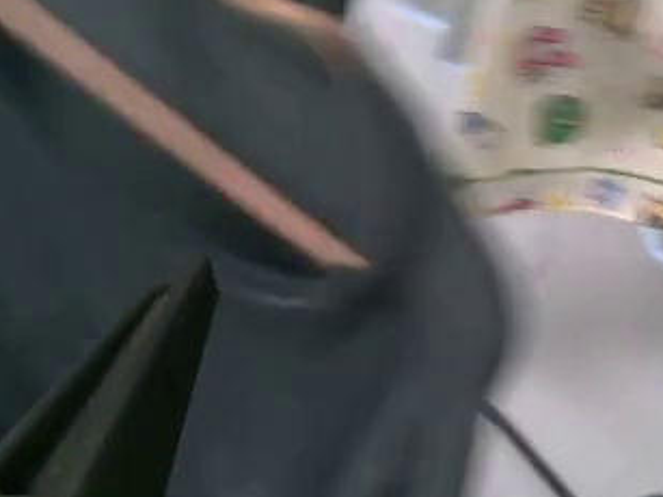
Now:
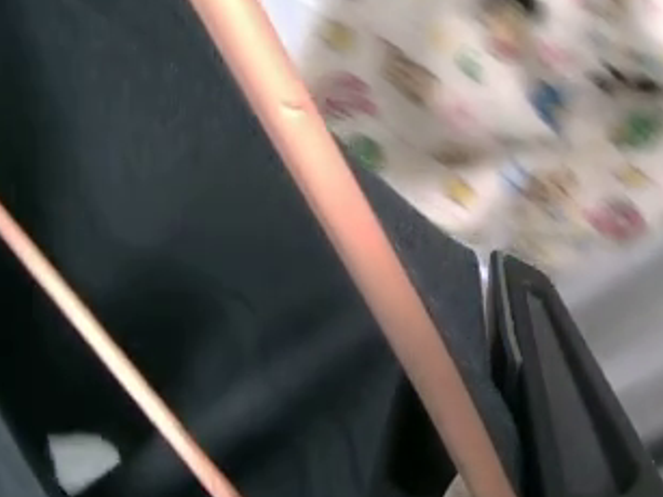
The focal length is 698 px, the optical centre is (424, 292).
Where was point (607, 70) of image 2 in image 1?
out of view
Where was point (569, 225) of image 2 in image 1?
out of view
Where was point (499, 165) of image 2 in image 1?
out of view
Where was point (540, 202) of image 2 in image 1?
out of view
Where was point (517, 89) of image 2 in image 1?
out of view
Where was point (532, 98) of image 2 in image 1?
out of view
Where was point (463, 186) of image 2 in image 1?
out of view
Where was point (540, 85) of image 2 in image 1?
out of view
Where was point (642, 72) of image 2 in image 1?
out of view
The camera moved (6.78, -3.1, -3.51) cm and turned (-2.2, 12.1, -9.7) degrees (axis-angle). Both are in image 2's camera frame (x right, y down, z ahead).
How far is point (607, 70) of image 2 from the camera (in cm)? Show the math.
Match in image 1: out of view, so can't triangulate
Estimated depth ≈ 47.4 cm
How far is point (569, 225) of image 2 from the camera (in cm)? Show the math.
Match in image 1: out of view, so can't triangulate
Estimated depth ≈ 63.4 cm
